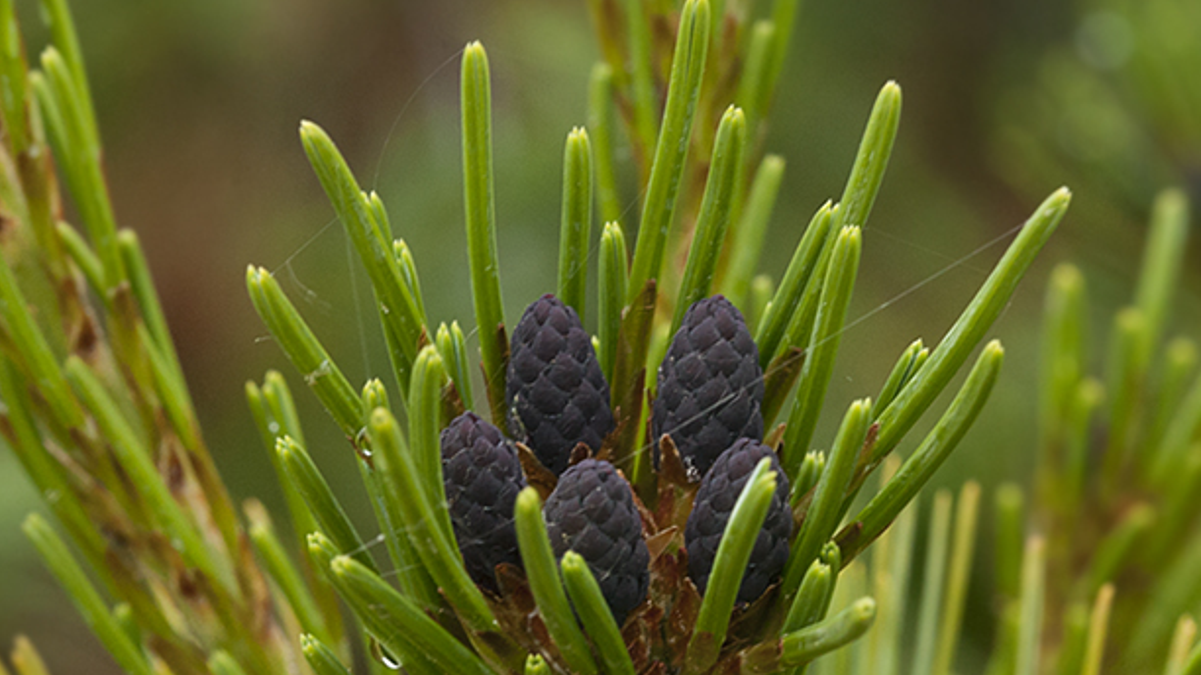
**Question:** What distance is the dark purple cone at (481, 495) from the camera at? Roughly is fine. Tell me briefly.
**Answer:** Somewhere near 6 inches.

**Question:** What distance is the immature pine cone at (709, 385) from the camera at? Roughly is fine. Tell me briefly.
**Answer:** Somewhere near 6 inches.

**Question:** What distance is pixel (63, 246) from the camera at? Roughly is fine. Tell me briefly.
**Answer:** Somewhere near 8 inches.

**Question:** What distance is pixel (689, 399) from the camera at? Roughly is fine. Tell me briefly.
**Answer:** Somewhere near 6 inches.

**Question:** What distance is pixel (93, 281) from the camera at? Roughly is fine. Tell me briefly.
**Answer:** Somewhere near 8 inches.

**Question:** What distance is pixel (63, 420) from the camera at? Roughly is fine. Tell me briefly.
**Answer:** Somewhere near 8 inches.

